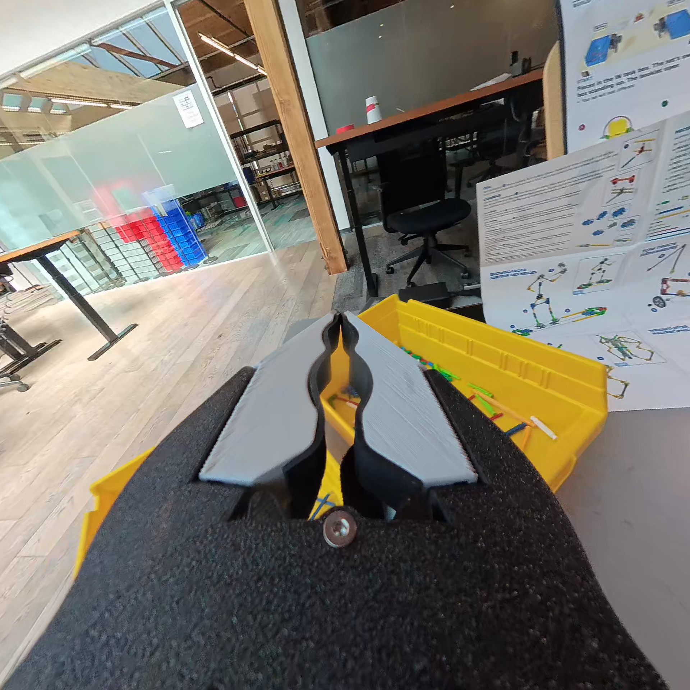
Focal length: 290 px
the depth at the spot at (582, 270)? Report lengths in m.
Roughly 0.43 m
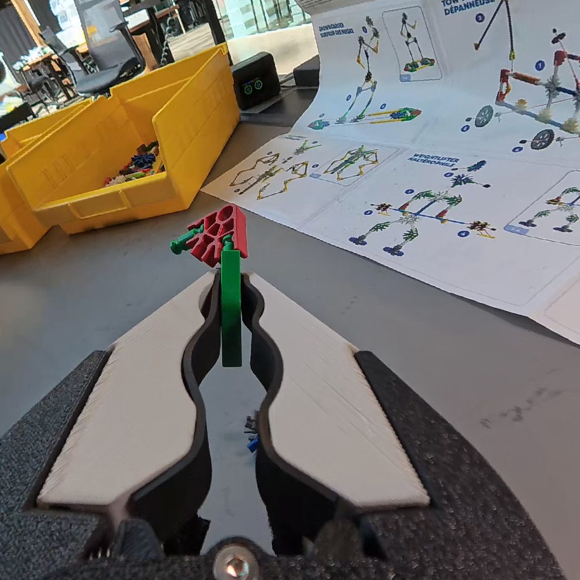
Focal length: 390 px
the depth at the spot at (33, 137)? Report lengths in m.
Roughly 0.68 m
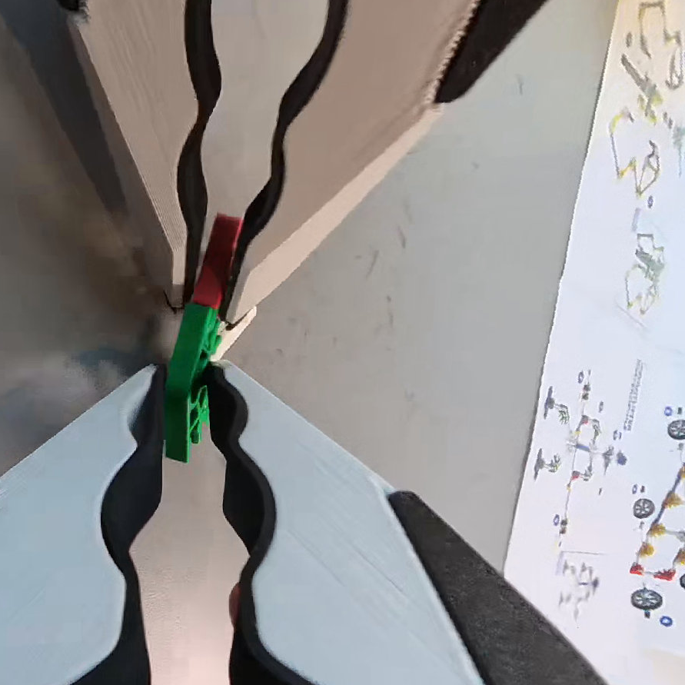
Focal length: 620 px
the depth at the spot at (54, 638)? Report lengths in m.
Roughly 0.06 m
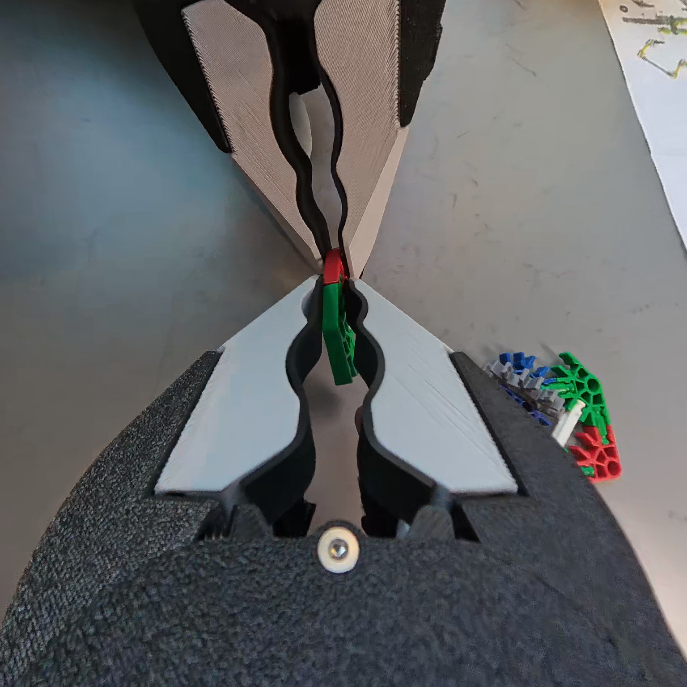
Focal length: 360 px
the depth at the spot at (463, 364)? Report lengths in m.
Roughly 0.09 m
